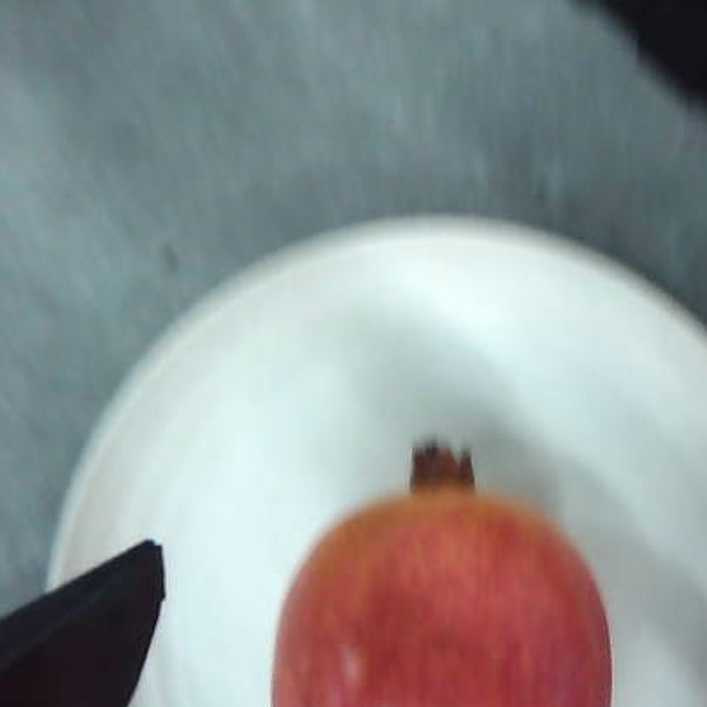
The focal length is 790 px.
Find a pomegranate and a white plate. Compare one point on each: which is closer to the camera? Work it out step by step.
Pomegranate: pixel (444, 644), depth ≈ 14.5 cm
White plate: pixel (495, 337), depth ≈ 23.4 cm
Depths: 14.5 < 23.4
Closer to the camera: pomegranate
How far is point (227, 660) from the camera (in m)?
0.225
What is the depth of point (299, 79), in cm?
26.3
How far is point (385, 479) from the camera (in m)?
0.233
